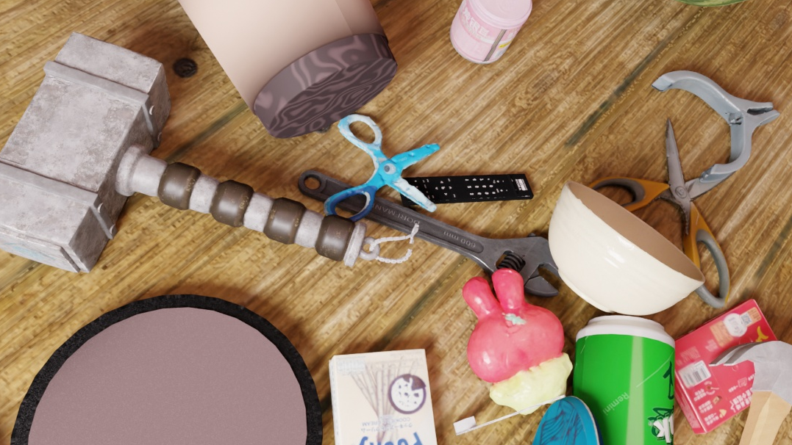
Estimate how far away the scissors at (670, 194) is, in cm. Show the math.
Edge pixels: (611, 177), (720, 309)
Physical span parallel to the image plane ≈ 18.5 cm
Span in the image = √((720 − 611)² + (309 − 177)²) = 171 px
Focal length ≈ 670 px
Depth = focal length × physical span / span in the image = 670 × 18.5 / 171 = 72.5 cm
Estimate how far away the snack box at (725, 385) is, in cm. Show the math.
Edge pixels: (675, 396), (776, 338)
Physical span parallel to the image plane ≈ 11.7 cm
Span in the image = √((776 − 675)² + (396 − 338)²) = 116 px
Depth = focal length × physical span / span in the image = 670 × 11.7 / 116 = 67.6 cm
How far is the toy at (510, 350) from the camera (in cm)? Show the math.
Edge pixels: (516, 271), (516, 411)
Physical span parallel to the image plane ≈ 12.6 cm
Span in the image = 411 − 271 = 140 px
Depth = focal length × physical span / span in the image = 670 × 12.6 / 140 = 60.3 cm
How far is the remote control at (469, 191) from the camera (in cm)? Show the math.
Edge pixels: (417, 189), (530, 186)
Physical span parallel to the image plane ≈ 11.0 cm
Span in the image = √((530 − 417)² + (189 − 186)²) = 113 px
Depth = focal length × physical span / span in the image = 670 × 11.0 / 113 = 65.2 cm
